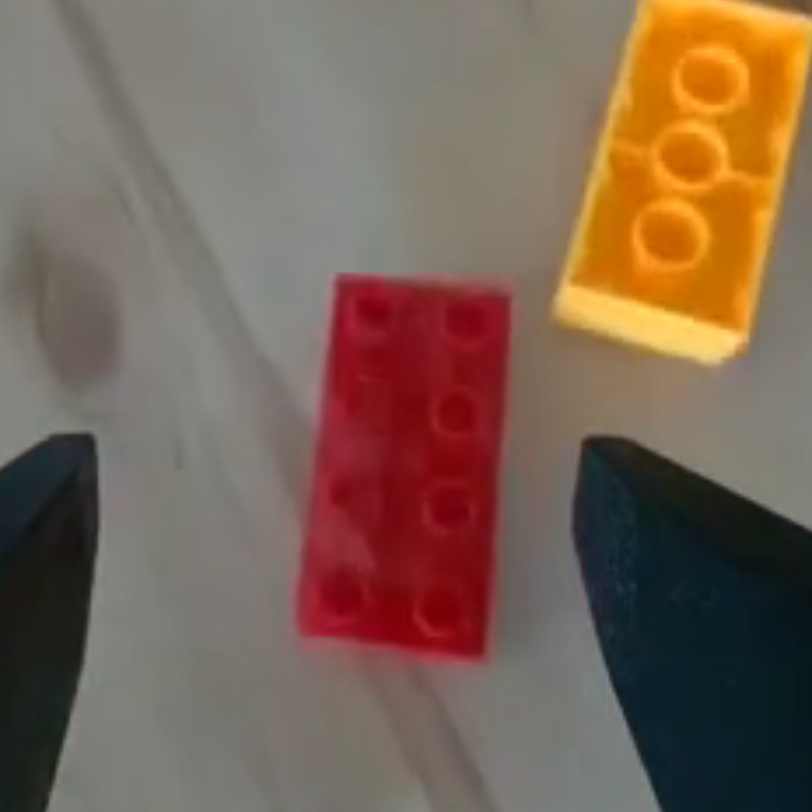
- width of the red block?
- 3.1 centimetres
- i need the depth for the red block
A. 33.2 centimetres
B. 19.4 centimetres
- B
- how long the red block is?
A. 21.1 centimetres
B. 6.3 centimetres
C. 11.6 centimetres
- B
